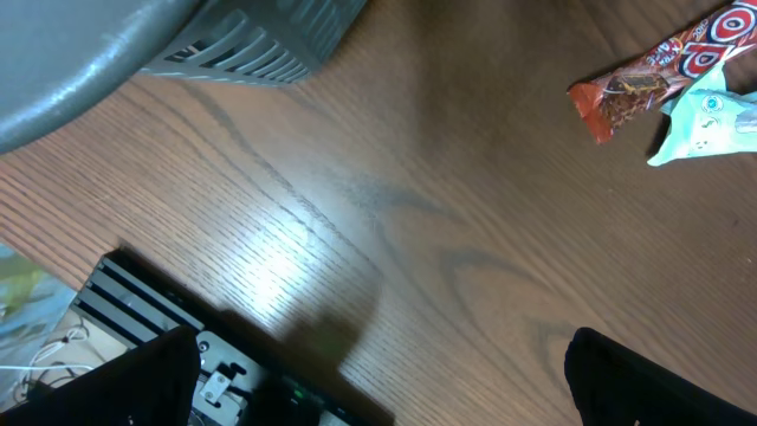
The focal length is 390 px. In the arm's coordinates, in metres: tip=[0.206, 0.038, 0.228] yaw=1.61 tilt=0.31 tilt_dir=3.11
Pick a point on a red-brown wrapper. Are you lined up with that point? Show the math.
Red-brown wrapper: at (629, 90)
Going straight down, the gripper lands at: (374, 212)
Gap right in the image ≈ 0.203 m
Gap up in the image ≈ 0.102 m
Image right, in the arm's axes = (cos(yaw), sin(yaw)) = (cos(1.61), sin(1.61)) = (-0.039, 0.999)
Image up, in the arm's axes = (-sin(yaw), cos(yaw)) = (-0.999, -0.039)
Move = gap right × image right + gap up × image up = 0.203 × (-0.039, 0.999) + 0.102 × (-0.999, -0.039) = (-0.110, 0.199) m
Goal = tip + move = (0.206, 0.038) + (-0.110, 0.199) = (0.096, 0.237) m
Length of the move = √((-0.110)² + 0.199²) = 0.227 m
Lined up (within 0.02 m)? 0.227 ≥ 0.02, so no
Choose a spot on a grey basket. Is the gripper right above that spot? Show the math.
Grey basket: at (253, 42)
Going straight down, the gripper lands at: (374, 212)
Gap right in the image ≈ -0.046 m
Gap up in the image ≈ 0.090 m
Image right, in the arm's axes = (cos(yaw), sin(yaw)) = (cos(1.61), sin(1.61)) = (-0.039, 0.999)
Image up, in the arm's axes = (-sin(yaw), cos(yaw)) = (-0.999, -0.039)
Move = gap right × image right + gap up × image up = -0.046 × (-0.039, 0.999) + 0.090 × (-0.999, -0.039) = (-0.088, -0.049) m
Goal = tip + move = (0.206, 0.038) + (-0.088, -0.049) = (0.118, -0.011) m
Length of the move = √((-0.088)² + (-0.049)²) = 0.101 m
Lined up (within 0.02 m)? 0.101 ≥ 0.02, so no
